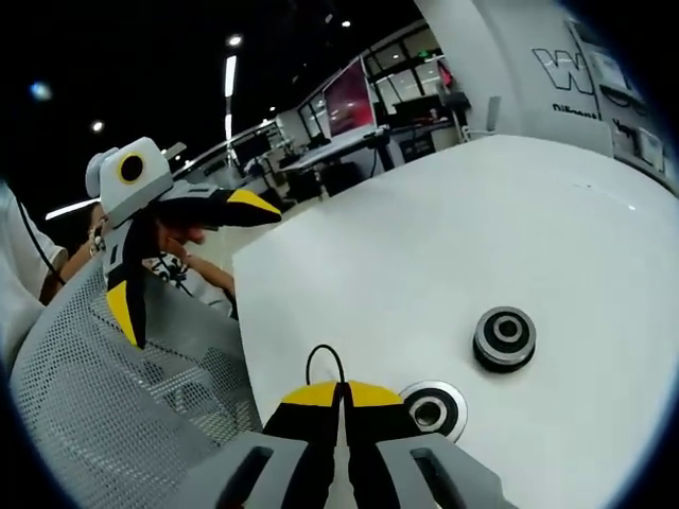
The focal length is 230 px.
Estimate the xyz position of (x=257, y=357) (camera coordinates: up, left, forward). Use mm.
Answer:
(-81, 78, 185)

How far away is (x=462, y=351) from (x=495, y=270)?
8.8 cm

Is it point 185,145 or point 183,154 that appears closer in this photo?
point 185,145

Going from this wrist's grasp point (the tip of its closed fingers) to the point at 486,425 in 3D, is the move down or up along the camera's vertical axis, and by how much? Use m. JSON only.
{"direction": "down", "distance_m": 0.024}

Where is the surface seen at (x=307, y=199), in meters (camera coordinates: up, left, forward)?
(1.183, 0.592, 3.618)

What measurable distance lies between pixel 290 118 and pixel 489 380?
602.7 centimetres

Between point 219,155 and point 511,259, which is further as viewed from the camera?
point 219,155

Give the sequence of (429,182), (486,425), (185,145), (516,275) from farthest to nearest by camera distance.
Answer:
(185,145) → (429,182) → (516,275) → (486,425)

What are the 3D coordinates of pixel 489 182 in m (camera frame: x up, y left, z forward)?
(0.155, -0.261, 0.313)

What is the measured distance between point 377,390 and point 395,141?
2.130m

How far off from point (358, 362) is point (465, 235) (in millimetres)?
178

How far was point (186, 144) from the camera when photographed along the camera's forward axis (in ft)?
11.596

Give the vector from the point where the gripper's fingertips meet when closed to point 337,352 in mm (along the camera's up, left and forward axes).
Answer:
(-1, 7, 38)

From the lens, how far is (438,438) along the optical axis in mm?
49

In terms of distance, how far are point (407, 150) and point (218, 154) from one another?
4728mm

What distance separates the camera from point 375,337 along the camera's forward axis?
0.163 metres

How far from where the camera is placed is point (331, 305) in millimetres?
210

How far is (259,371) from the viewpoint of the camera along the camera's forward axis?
0.170m

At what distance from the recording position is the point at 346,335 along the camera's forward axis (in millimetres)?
175

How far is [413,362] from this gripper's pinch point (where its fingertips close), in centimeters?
4.4

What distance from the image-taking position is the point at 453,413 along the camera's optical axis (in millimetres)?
84

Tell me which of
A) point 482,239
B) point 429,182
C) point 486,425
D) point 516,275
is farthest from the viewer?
point 429,182

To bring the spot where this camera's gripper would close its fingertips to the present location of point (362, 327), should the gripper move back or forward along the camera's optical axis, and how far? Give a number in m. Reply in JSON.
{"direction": "forward", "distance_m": 0.050}

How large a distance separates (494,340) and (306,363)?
13.6 cm

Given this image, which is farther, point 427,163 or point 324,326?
point 427,163

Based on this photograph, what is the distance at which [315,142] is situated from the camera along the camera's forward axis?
4.940 metres

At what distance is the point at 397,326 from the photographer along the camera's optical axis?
6.46 inches
